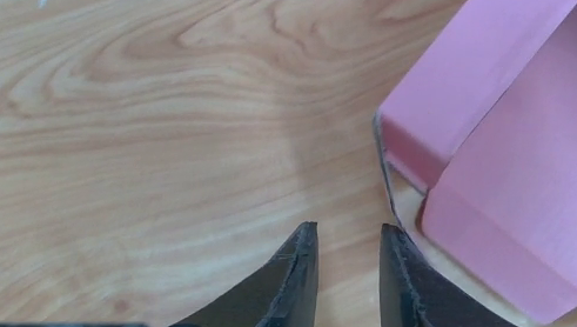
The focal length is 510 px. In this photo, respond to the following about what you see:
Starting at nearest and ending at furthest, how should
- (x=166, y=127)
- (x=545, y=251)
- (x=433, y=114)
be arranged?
(x=433, y=114), (x=545, y=251), (x=166, y=127)

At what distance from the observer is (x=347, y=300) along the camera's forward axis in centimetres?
20.3

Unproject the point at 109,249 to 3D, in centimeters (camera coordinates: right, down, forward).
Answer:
(-7.0, 3.5, 21.2)

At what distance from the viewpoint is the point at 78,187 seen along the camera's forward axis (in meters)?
0.215

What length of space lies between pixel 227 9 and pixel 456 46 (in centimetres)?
11.6

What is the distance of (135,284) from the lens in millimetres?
210

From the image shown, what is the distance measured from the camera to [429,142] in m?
0.127

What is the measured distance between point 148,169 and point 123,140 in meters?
0.016

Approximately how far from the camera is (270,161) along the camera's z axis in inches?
8.27

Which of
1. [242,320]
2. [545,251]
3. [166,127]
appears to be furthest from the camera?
[166,127]

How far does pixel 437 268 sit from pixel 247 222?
3.15 inches

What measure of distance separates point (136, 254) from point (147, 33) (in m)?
0.090

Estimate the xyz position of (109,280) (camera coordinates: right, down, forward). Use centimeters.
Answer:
(-7.0, 4.7, 21.1)

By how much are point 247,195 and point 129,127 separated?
5.5 cm

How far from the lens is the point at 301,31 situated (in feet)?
0.701

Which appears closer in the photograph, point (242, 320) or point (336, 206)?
point (242, 320)

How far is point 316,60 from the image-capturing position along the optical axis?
21.2 centimetres

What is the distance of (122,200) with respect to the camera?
0.213 meters

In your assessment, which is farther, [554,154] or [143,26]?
[143,26]

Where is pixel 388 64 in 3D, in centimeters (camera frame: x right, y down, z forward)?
(4.2, -4.1, 21.0)

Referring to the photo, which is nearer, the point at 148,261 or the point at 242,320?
the point at 242,320

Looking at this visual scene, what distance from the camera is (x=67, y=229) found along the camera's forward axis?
21.4 cm

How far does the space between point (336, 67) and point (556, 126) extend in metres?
0.094
